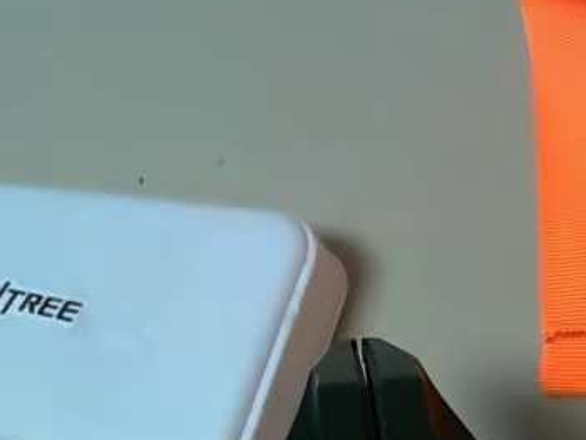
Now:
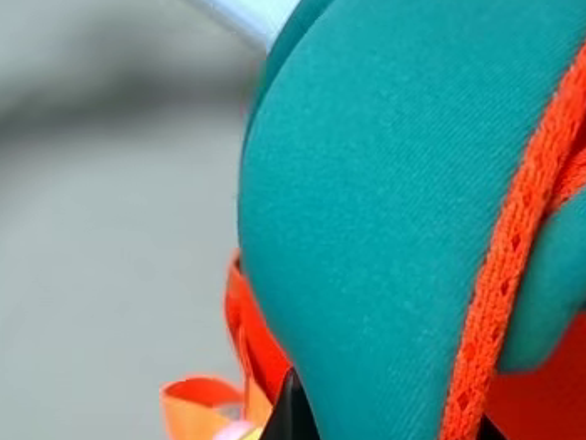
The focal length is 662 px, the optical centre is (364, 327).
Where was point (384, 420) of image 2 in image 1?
moved
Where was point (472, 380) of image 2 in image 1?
moved
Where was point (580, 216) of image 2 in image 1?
out of view
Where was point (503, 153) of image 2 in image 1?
out of view
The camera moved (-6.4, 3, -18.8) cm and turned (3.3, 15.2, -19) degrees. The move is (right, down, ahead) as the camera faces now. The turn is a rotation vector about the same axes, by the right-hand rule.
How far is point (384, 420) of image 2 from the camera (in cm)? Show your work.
Same point in image 1: it moved, so can't triangulate
Depth ≈ 7.9 cm
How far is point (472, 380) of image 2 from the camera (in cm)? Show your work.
Same point in image 1: it moved, so can't triangulate
Depth ≈ 7.6 cm
